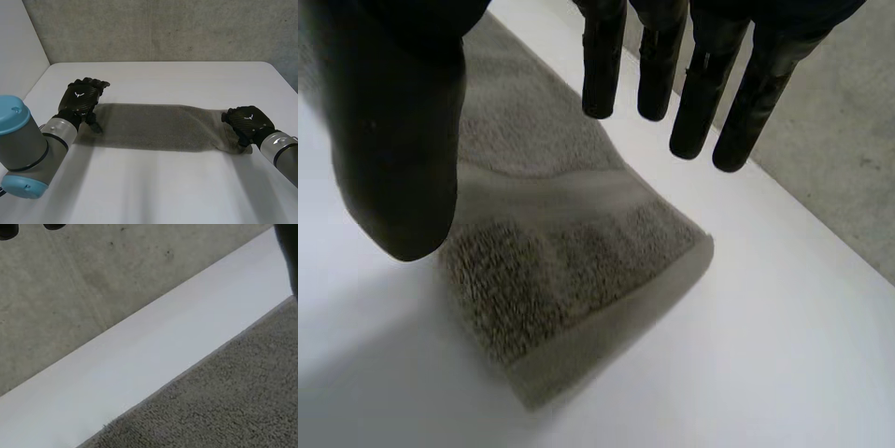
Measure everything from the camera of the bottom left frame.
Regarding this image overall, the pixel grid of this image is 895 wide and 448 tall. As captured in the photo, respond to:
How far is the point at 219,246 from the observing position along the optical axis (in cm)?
82.2

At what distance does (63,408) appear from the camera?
18.35 inches

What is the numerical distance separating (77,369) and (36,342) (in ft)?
0.405

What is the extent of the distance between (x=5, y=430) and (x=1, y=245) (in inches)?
13.07

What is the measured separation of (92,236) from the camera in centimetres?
66.7

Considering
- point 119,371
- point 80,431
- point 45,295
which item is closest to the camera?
point 80,431

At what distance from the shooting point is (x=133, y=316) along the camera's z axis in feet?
2.327

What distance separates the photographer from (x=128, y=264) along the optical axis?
71.2 centimetres

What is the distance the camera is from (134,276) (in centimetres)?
72.1

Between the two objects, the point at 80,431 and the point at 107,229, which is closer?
the point at 80,431

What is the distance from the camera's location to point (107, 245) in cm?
68.5

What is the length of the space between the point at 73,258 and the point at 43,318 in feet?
0.443

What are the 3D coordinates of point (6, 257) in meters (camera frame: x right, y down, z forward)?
(-0.266, -0.147, 0.591)

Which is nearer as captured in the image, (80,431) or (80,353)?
(80,431)

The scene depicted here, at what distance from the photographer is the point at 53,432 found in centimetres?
41.7

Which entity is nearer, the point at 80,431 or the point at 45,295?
the point at 80,431

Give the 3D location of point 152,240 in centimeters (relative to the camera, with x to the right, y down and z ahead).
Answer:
(0.6, -20.9, 73.4)

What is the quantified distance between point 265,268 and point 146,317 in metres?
0.240

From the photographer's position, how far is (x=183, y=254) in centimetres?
77.6

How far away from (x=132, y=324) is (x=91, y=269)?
0.141m

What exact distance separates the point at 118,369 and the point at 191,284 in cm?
31.7

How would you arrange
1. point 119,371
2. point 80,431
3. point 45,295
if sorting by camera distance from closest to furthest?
point 80,431, point 119,371, point 45,295

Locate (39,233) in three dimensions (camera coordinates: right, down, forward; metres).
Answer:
(-0.210, -0.197, 0.616)
